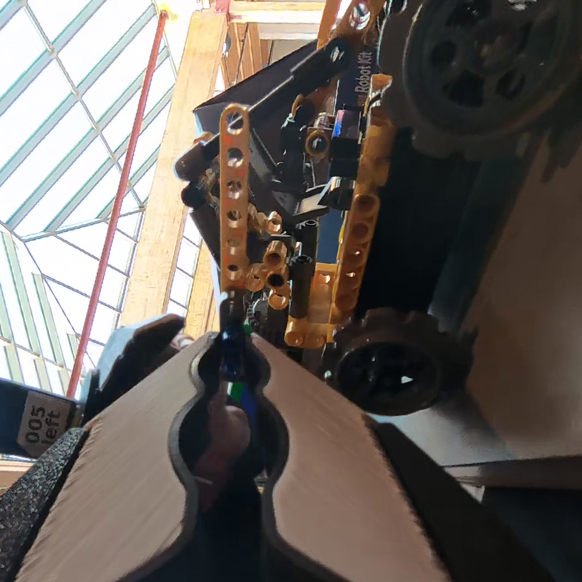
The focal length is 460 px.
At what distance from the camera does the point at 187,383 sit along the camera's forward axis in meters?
0.105

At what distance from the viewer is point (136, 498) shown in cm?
7.0

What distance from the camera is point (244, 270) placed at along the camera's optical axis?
14.1 centimetres

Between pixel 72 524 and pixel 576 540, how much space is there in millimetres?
115

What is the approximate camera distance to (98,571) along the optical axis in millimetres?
56

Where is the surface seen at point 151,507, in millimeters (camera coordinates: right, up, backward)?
(-24, -36, -69)

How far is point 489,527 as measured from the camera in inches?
2.86

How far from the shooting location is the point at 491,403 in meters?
0.115

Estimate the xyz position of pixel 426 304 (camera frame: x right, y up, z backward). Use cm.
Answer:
(4.1, -0.6, -15.3)

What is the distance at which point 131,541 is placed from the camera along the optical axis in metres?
0.062

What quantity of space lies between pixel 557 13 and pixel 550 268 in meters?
0.043

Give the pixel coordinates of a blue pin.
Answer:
(231, 352)

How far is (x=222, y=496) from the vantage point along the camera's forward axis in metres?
0.248
